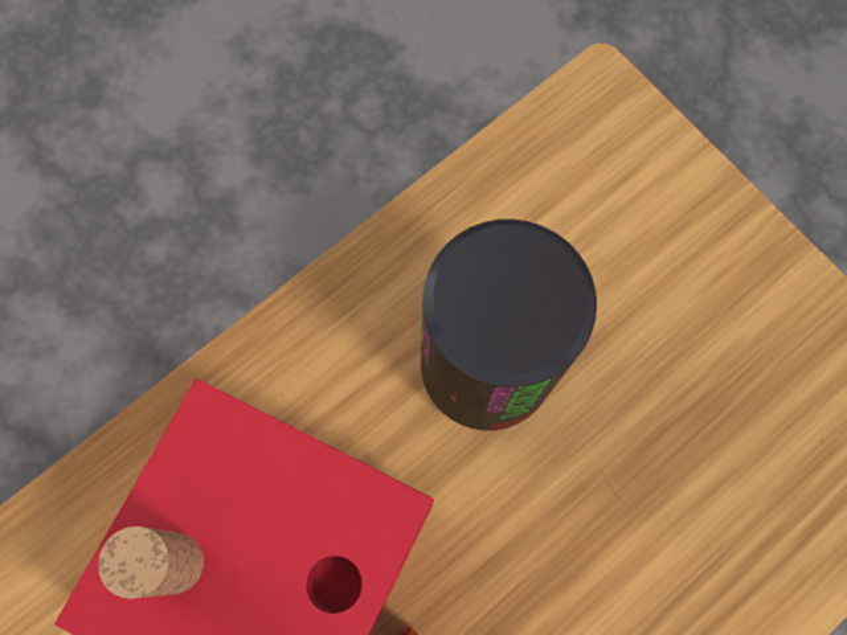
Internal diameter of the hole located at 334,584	0.9 inches
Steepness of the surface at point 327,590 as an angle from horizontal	0°
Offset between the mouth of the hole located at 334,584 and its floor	0.9 inches
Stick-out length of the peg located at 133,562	2.3 inches
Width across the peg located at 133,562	1.0 inches
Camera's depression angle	75°
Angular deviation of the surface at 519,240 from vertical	90°
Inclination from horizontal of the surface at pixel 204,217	0°
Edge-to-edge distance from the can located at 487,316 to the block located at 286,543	1.6 inches
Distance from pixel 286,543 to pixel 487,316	5.1 inches
